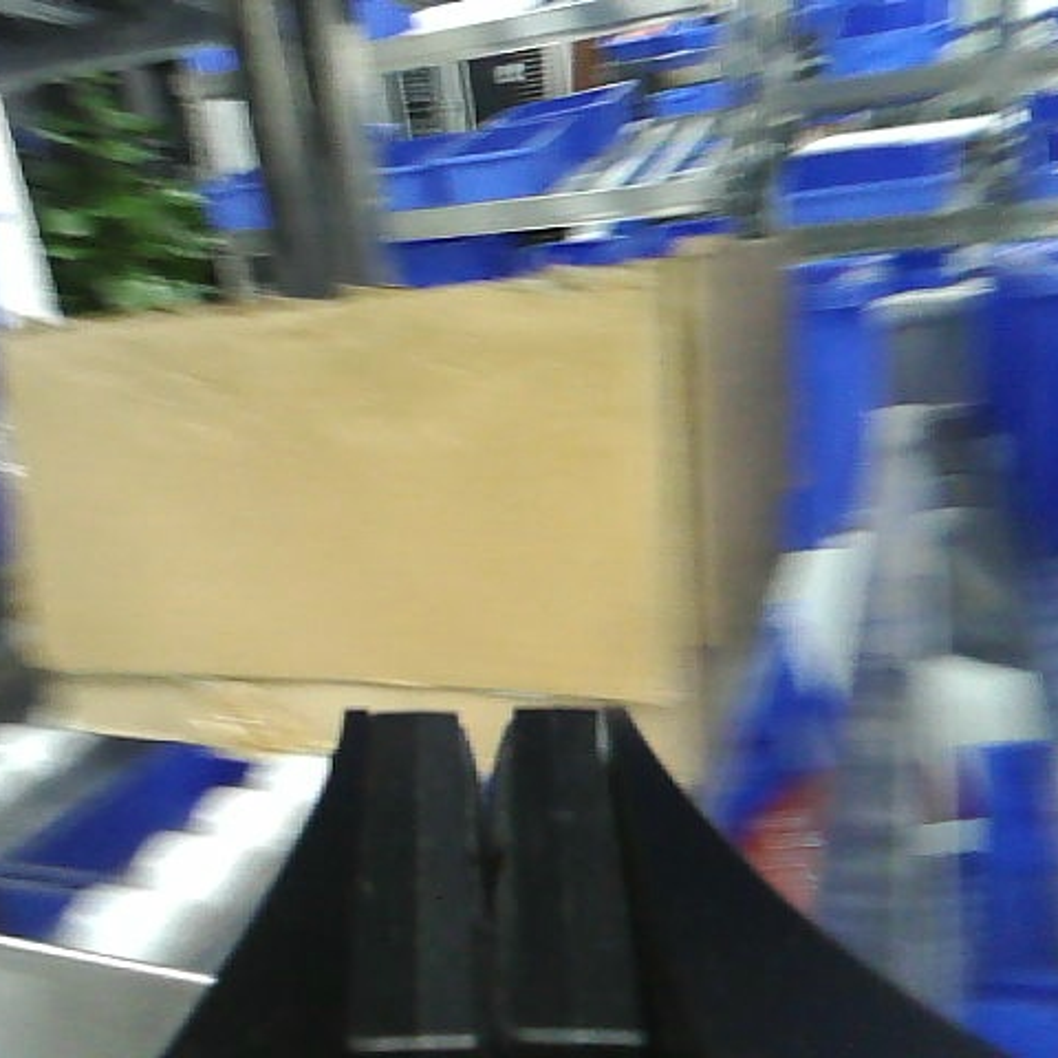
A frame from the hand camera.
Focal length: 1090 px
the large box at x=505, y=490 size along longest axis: 15.9 inches
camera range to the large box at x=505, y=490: 16.0 inches
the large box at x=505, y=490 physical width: 6.2 inches
